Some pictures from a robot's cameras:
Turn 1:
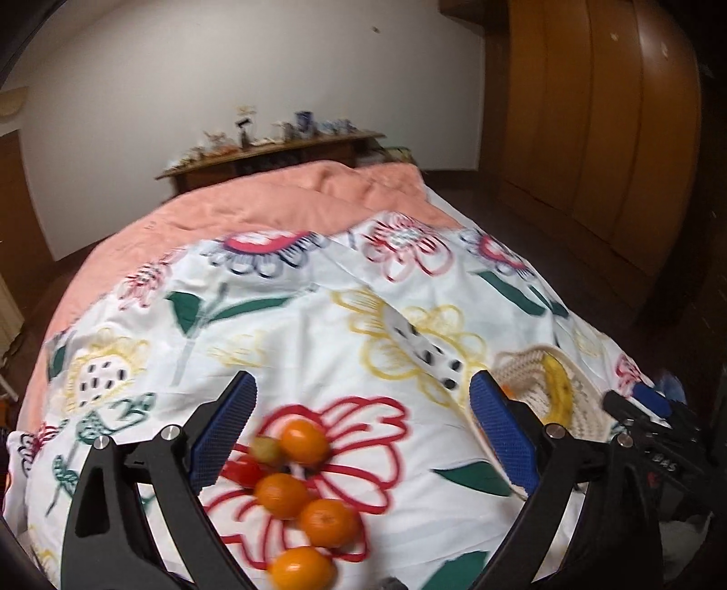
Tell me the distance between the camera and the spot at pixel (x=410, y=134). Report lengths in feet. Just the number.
8.7
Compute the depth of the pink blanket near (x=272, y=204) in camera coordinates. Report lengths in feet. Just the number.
2.5
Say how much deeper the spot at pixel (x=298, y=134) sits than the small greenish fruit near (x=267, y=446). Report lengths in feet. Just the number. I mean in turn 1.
6.5
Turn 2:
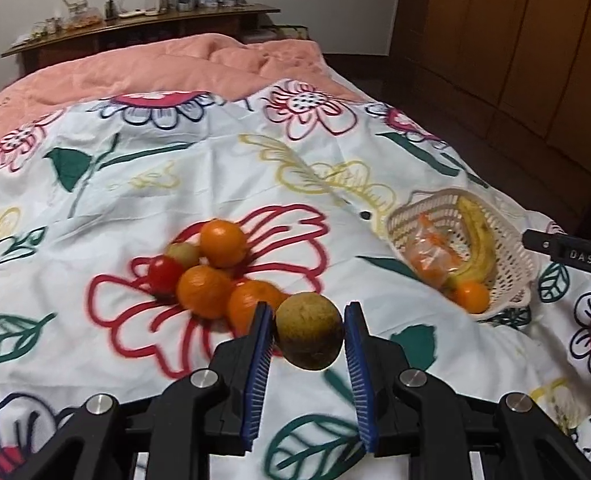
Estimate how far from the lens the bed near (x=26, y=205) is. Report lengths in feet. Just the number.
1.3
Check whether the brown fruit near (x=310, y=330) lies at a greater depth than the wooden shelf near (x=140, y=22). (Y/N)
N
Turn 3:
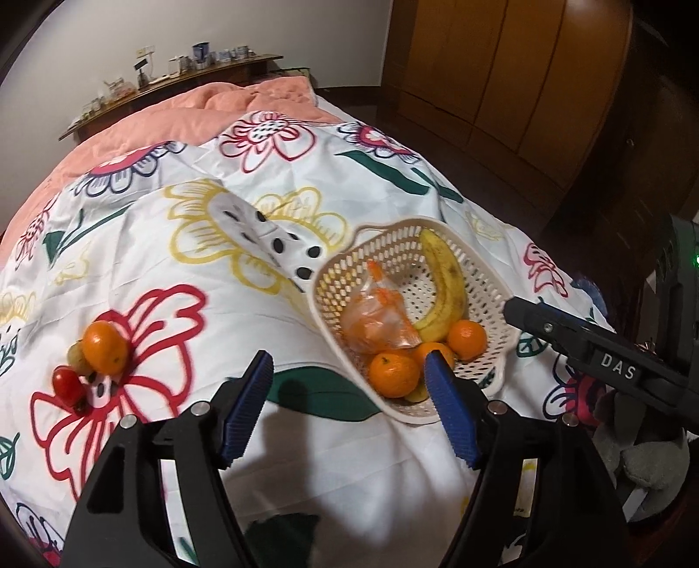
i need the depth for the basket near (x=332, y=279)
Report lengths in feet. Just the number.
0.8
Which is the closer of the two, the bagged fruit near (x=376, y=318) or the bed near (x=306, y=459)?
bed
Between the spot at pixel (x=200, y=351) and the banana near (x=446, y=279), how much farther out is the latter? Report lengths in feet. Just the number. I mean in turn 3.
0.4
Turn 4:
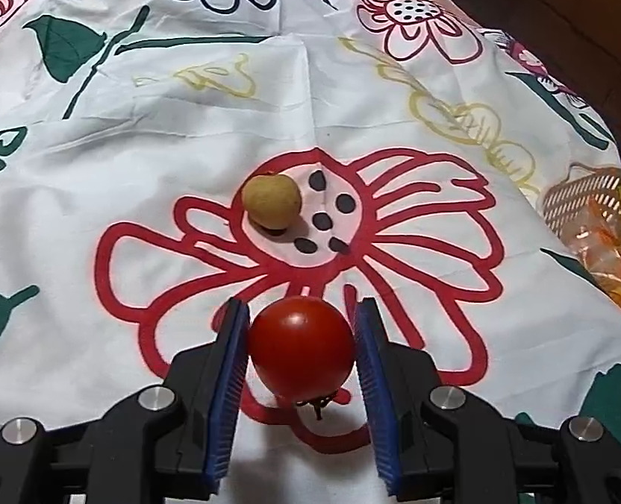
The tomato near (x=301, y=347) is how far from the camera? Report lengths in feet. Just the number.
0.4
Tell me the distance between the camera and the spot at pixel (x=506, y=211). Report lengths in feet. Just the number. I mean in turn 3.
5.2
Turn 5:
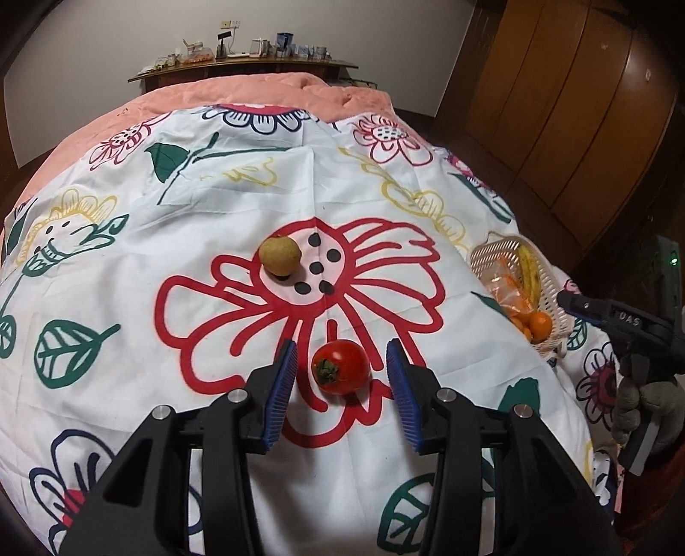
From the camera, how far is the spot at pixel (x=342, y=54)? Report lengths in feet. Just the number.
6.6
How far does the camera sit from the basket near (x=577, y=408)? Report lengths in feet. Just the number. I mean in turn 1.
0.9
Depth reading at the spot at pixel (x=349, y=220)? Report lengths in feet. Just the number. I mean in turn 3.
1.1
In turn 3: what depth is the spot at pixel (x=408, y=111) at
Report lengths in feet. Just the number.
6.3
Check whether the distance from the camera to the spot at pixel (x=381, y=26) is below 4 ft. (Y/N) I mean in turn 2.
N
